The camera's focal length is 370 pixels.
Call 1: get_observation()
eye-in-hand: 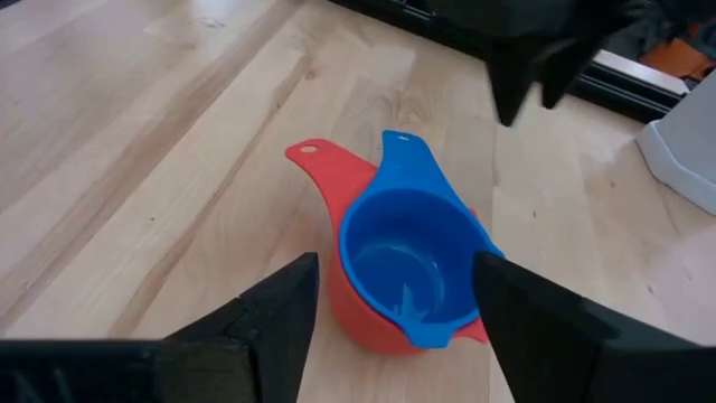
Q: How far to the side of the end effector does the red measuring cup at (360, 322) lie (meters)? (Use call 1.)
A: left 0.010
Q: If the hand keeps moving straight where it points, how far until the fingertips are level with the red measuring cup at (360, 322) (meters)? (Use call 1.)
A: 0.052
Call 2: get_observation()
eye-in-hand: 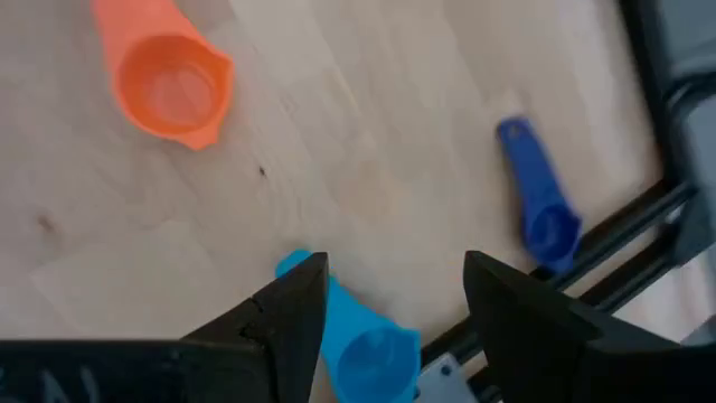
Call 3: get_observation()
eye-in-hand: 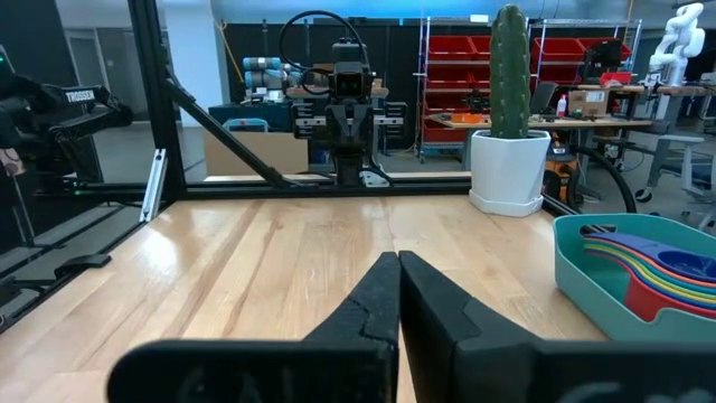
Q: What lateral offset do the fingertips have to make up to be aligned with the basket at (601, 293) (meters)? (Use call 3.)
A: right 0.217
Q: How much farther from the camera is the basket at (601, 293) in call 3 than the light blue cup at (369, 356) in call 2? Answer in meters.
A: 0.052
